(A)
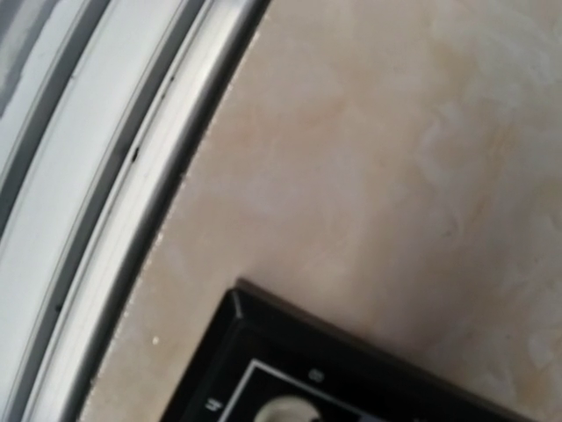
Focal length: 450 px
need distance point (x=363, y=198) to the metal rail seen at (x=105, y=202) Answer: 0.08 m
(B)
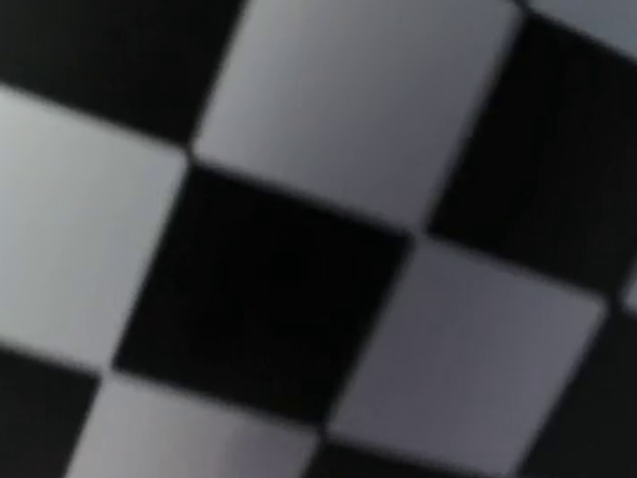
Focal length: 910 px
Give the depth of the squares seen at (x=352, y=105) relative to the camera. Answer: 0.11 m
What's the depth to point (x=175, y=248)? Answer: 0.11 m
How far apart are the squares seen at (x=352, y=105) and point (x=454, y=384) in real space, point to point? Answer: 0.04 m
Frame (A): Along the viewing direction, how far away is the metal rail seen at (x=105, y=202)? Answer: 0.13 m
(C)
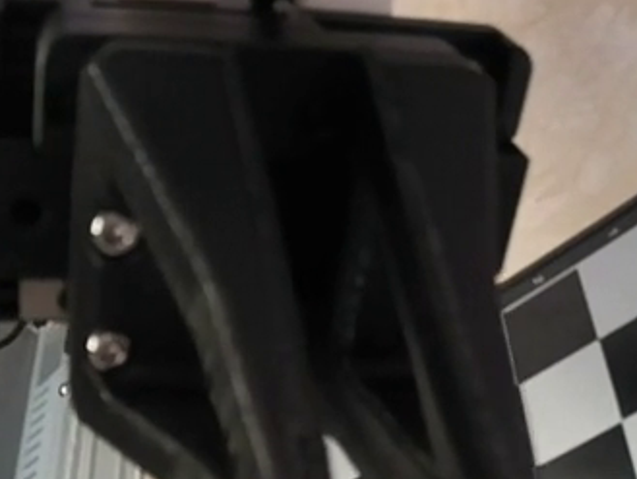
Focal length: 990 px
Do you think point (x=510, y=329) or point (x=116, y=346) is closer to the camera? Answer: point (x=116, y=346)
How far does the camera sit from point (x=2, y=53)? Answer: 0.15 m
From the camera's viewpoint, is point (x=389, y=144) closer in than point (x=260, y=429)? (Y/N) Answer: N
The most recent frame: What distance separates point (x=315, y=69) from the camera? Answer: 0.15 m
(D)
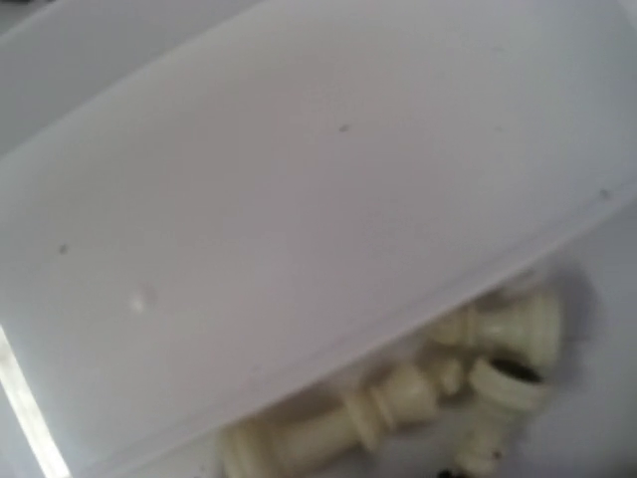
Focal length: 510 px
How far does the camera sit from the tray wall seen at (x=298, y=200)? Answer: 0.10 m
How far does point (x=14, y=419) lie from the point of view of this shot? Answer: 0.10 m
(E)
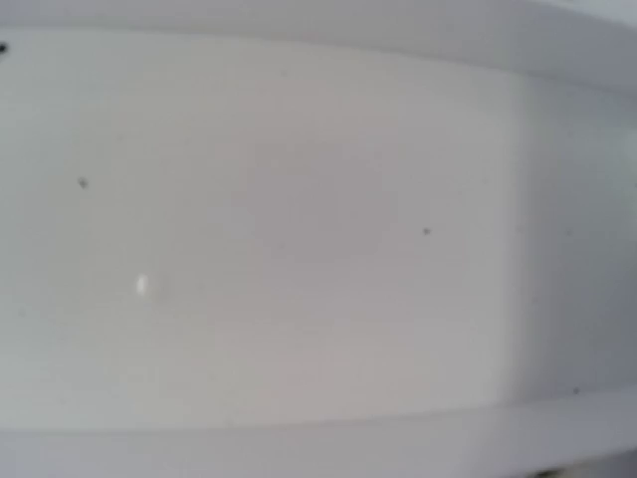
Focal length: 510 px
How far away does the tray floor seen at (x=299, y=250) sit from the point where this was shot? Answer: 0.09 m
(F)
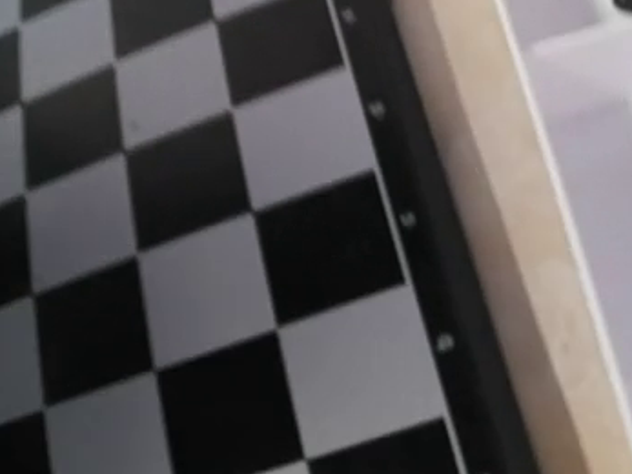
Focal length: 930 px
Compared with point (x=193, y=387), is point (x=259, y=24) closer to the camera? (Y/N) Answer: N
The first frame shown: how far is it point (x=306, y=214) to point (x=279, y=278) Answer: 0.02 m
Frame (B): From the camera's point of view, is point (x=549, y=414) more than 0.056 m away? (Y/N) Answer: Y
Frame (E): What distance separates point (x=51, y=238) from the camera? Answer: 0.08 m
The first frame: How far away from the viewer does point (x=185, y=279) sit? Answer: 0.13 m
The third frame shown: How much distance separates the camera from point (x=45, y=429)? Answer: 0.60 m
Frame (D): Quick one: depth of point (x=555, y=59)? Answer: 0.10 m
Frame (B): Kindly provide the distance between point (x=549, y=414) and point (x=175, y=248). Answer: 0.06 m
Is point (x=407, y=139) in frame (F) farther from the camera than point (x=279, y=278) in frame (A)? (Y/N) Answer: Y
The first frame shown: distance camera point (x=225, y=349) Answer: 0.11 m
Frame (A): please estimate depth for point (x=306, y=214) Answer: 0.13 m
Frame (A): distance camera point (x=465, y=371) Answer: 0.13 m
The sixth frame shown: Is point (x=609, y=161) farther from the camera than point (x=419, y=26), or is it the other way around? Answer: point (x=419, y=26)
